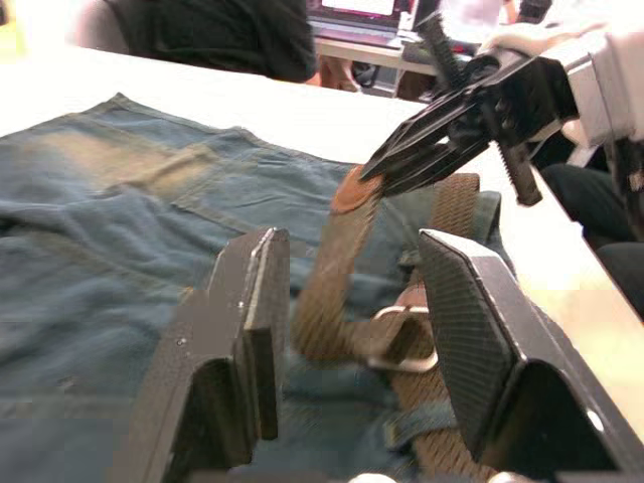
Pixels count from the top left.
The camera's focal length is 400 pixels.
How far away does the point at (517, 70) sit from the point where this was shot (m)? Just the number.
0.183
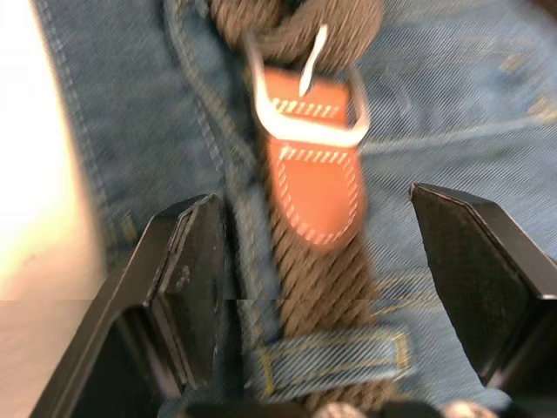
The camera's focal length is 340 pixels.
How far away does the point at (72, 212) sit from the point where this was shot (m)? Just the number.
0.106
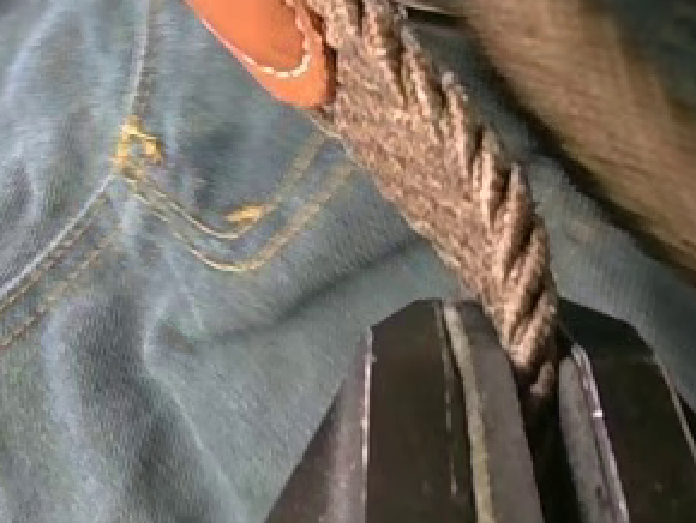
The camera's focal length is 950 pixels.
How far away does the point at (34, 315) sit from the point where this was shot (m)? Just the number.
0.205
